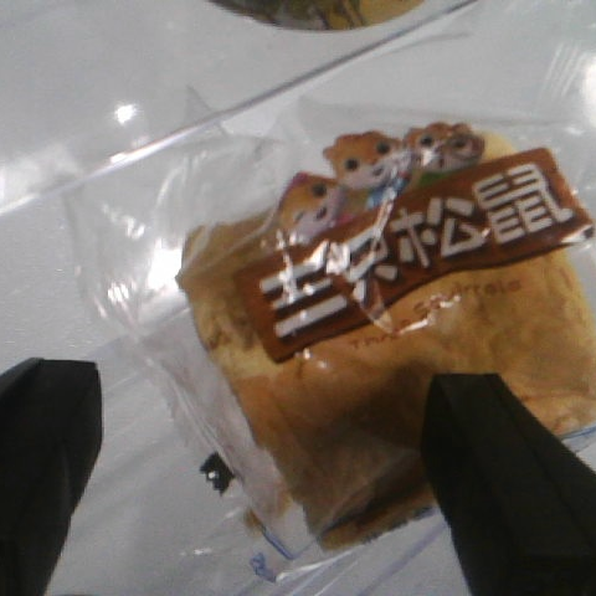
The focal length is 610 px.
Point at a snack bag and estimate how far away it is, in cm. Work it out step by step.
Pixel: (395, 272)
Opposite edges: (226, 378), (572, 266)
Span in pixels = √((572 − 226)² + (378 − 266)²) = 364 px
True span ≈ 7.7 cm
Depth = focal length × true span / span in pixels = 610 × 7.7 / 364 = 12.9 cm
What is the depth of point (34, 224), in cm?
29.9
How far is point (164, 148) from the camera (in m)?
0.329
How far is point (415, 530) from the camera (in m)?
0.264
